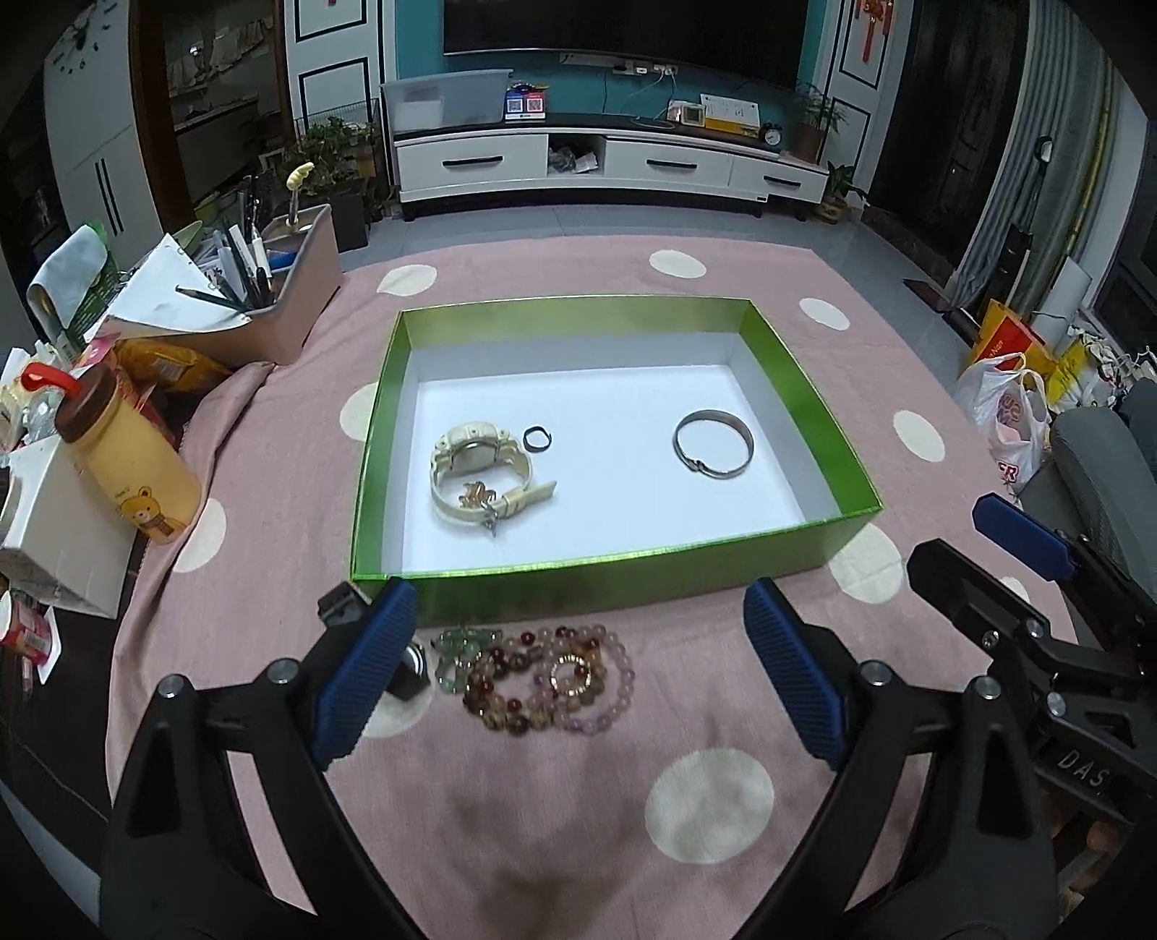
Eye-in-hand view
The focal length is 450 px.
Tell me if the cream watch would slide into a 100 mm opening without touching the sides.
a) No
b) Yes
b
Estimate depth: the cream watch.
a) 431 mm
b) 295 mm
c) 201 mm
b
What's the straight distance from the cream watch near (478, 471) over to the green box near (599, 585)?
a) 129 mm
b) 18 mm
c) 34 mm
d) 67 mm
a
Let me know the depth of the pink dotted cloth.
a) 121 mm
b) 174 mm
b
